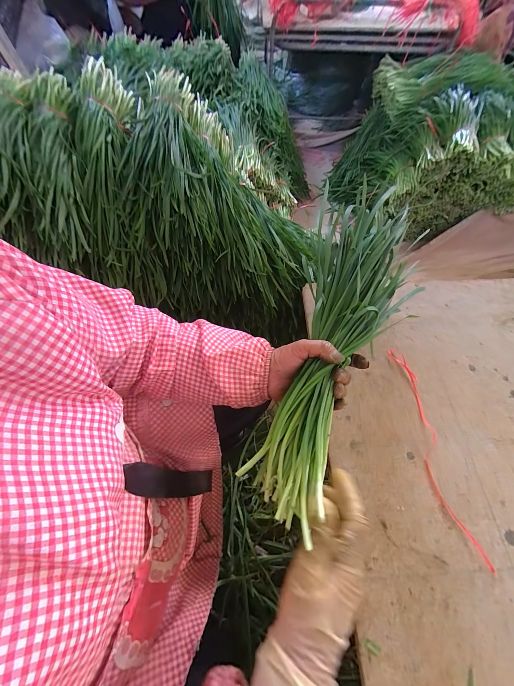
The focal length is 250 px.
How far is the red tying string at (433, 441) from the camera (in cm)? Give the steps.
Edges: (402, 354), (493, 575)
True size ≈ 35.4 cm
Size in pixels = √((493 - 402)² + (575 - 354)²) = 239 px
Distance from the camera = focal length × true size / size in pixels = 250 × 35.4 / 239 = 37.0 cm
